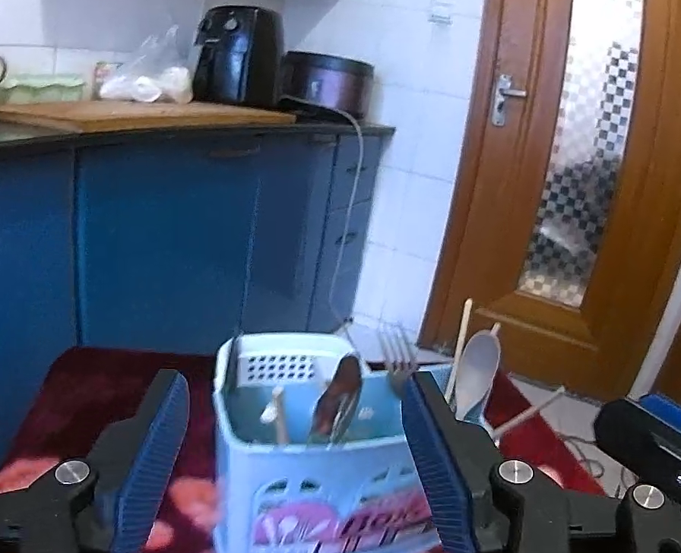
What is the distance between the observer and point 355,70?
139.8cm

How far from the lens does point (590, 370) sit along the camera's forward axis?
1559 mm

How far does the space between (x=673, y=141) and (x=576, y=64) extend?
16.65 inches

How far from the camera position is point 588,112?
4.411 feet

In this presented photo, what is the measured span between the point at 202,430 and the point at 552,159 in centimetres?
143.8

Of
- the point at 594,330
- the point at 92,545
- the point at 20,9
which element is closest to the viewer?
the point at 92,545

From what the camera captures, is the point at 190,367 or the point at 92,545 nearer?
the point at 92,545

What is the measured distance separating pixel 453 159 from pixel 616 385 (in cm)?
105.2

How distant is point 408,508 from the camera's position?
28.3 cm

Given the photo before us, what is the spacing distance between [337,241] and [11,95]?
1.05 meters

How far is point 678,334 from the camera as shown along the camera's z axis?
49.20 inches

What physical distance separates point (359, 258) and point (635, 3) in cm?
140.9

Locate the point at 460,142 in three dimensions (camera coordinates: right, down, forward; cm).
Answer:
(42.5, -46.1, 155.4)

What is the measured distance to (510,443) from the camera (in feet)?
1.54

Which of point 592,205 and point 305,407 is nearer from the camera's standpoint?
point 305,407

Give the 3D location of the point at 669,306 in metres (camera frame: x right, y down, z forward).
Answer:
(1.170, 0.117, 1.362)

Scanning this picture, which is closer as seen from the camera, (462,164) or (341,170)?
(341,170)

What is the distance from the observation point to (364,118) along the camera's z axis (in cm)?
152.2

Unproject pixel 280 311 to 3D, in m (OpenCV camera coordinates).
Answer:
(-0.166, 0.099, 1.305)

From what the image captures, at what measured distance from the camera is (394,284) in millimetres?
1807

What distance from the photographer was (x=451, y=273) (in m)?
1.70

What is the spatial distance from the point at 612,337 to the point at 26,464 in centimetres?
172.9

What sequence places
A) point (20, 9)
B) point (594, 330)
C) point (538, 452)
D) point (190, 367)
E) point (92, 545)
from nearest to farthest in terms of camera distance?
point (92, 545) → point (538, 452) → point (190, 367) → point (20, 9) → point (594, 330)
